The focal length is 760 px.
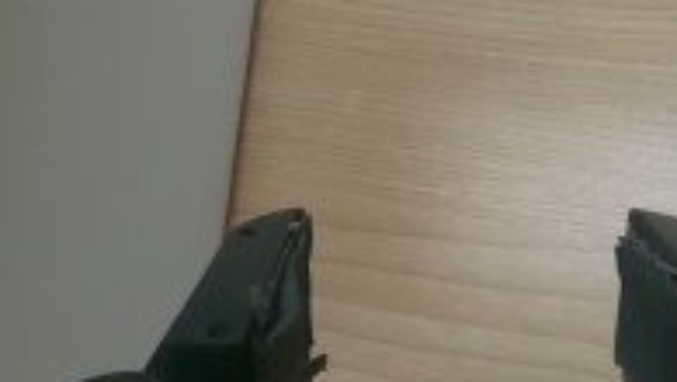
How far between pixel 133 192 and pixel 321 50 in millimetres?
78

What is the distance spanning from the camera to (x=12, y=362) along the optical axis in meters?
0.169

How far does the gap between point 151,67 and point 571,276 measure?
0.125m

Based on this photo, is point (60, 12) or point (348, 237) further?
point (348, 237)

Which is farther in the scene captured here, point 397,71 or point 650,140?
point 397,71

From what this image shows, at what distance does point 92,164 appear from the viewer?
0.623ft

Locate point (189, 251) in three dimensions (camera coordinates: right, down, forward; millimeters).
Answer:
(-43, 18, 224)

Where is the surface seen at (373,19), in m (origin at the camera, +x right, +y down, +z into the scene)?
(0.011, -0.053, 0.238)

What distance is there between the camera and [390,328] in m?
0.209

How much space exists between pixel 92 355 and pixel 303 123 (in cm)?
9.4

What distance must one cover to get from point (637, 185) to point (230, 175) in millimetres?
124

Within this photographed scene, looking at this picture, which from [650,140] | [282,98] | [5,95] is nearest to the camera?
[5,95]

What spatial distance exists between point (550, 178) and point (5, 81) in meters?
0.132

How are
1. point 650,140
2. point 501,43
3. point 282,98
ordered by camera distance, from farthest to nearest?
point 282,98 → point 501,43 → point 650,140

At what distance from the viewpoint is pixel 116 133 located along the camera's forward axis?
19.7 cm

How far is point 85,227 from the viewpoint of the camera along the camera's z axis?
0.188 metres

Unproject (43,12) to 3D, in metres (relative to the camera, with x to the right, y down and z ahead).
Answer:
(-0.065, -0.040, 0.176)

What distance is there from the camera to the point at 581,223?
19.0 centimetres

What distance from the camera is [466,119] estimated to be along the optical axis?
21.3cm

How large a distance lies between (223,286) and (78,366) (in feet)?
0.388

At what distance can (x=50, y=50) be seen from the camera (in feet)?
0.585

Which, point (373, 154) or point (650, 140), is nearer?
point (650, 140)

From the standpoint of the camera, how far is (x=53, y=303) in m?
0.180
